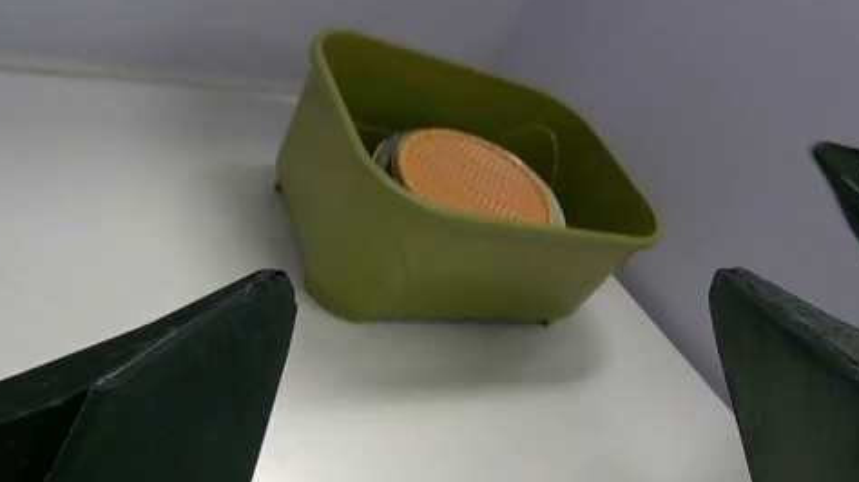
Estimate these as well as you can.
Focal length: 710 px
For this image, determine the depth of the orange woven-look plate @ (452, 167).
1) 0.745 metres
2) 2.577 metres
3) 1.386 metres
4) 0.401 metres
1)
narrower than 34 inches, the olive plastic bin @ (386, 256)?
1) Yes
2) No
1)
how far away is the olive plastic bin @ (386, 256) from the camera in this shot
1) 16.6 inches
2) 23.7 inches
2)
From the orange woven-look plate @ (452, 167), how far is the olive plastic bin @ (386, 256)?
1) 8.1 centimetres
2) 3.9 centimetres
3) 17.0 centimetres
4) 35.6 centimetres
3)
